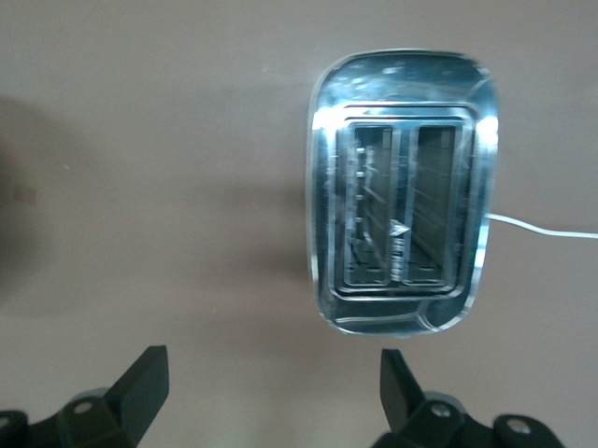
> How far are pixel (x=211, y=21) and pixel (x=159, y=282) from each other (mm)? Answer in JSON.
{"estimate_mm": 356}
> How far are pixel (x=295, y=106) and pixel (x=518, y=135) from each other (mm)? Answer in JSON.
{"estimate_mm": 295}
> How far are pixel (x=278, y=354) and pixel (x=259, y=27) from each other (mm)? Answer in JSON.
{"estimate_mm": 454}
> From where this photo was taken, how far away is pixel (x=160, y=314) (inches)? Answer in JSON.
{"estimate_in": 21.0}
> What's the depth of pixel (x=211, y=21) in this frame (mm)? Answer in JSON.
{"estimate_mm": 437}
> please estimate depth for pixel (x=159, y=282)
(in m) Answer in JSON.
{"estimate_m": 0.522}
